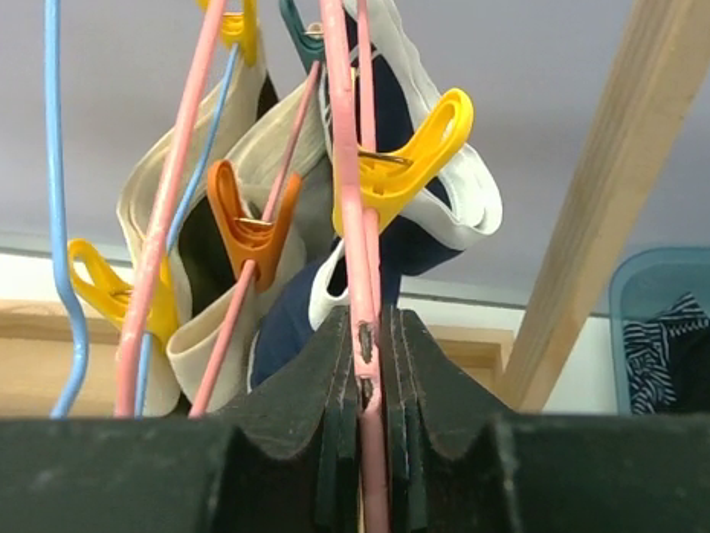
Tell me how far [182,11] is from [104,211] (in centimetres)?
29.1

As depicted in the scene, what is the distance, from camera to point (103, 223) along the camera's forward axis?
2.286 ft

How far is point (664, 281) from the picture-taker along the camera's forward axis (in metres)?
0.613

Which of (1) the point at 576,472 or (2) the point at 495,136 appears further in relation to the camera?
(2) the point at 495,136

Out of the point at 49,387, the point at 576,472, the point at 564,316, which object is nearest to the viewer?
the point at 576,472

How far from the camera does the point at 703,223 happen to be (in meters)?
0.575

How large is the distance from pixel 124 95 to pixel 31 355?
10.86 inches

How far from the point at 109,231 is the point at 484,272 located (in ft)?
1.429

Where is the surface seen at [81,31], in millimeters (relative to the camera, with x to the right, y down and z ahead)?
(-229, -197, 499)

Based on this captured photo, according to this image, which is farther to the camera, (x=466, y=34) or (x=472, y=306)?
(x=472, y=306)

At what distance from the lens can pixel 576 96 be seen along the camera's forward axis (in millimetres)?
481

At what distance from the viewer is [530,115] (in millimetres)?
500

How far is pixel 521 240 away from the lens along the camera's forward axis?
62.1 centimetres

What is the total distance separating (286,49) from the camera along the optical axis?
0.471m

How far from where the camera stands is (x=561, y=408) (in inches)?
22.87

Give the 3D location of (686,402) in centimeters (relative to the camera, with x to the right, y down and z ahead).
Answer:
(30.0, 12.3, 53.7)

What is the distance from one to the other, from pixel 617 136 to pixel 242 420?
0.707ft

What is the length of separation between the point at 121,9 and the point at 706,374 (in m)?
0.611

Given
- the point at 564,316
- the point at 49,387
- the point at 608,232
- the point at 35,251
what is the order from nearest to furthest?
the point at 608,232
the point at 564,316
the point at 49,387
the point at 35,251

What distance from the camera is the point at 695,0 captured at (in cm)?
18.2

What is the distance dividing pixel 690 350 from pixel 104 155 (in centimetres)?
61.7

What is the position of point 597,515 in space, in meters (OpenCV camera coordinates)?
(0.012, 0.013, 0.030)
